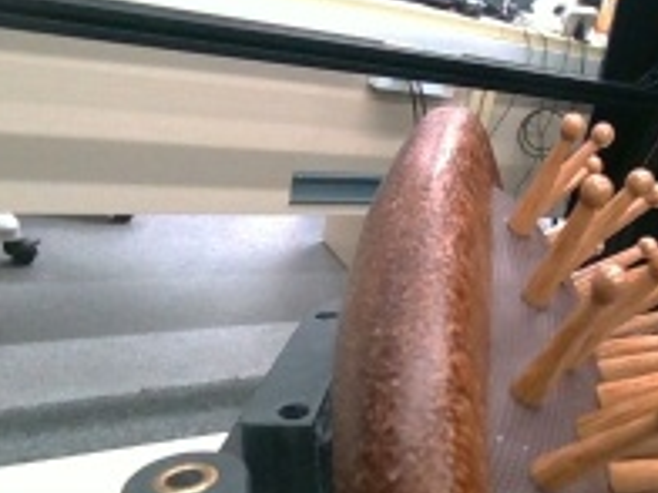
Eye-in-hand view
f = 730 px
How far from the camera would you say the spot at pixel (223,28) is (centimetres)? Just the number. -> 94.3
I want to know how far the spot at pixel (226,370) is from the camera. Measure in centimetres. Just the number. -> 151.0
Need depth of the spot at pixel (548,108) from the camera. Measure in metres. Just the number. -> 1.547
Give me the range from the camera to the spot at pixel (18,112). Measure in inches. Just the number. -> 48.3
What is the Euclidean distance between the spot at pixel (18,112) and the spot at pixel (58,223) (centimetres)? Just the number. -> 81.2
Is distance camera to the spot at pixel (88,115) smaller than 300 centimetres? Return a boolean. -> true
